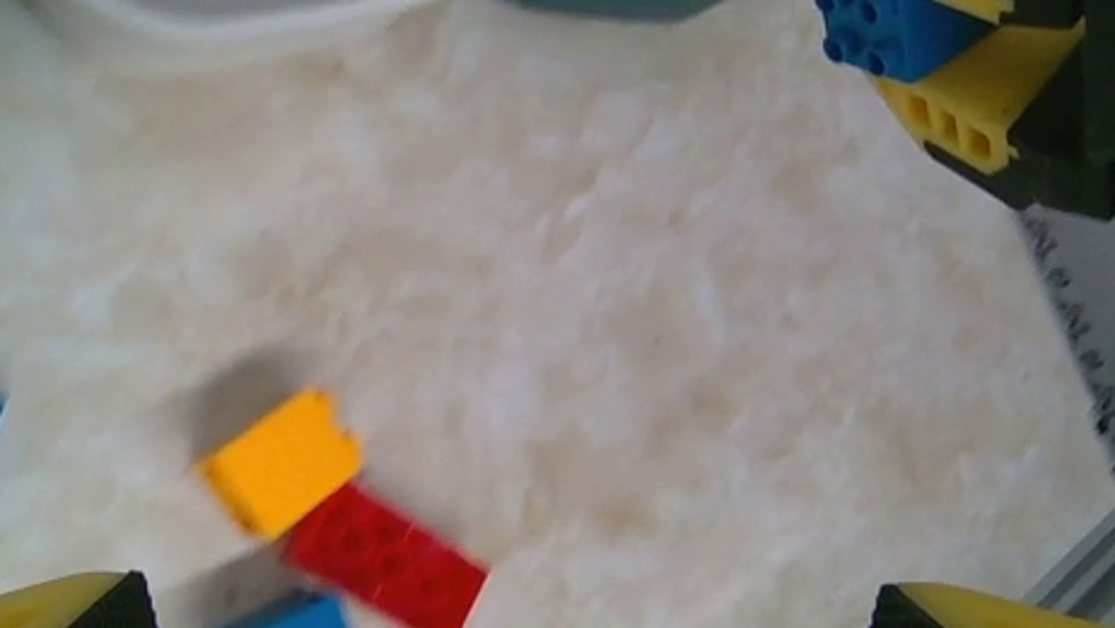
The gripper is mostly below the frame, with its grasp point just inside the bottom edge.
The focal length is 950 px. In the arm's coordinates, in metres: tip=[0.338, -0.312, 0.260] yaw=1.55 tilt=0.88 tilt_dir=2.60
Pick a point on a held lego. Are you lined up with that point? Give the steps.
Held lego: pixel (903, 18)
Going straight down, the gripper lands at: (112, 568)
Error right in the image ≈ 0.150 m
Error up in the image ≈ 0.141 m
Image right, in the arm's axes = (cos(yaw), sin(yaw)) = (cos(1.55), sin(1.55)) = (0.021, 1.000)
Image up, in the arm's axes = (-sin(yaw), cos(yaw)) = (-1.000, 0.021)
Move = error right × image right + error up × image up = 0.150 × (0.021, 1.000) + 0.141 × (-1.000, 0.021) = (-0.138, 0.153) m
Target = tip + move = (0.338, -0.312) + (-0.138, 0.153) = (0.200, -0.159) m
Distance to move = √((-0.138)² + 0.153²) = 0.206 m
Lined up (within 0.02 m)? 0.206 ≥ 0.02, so no
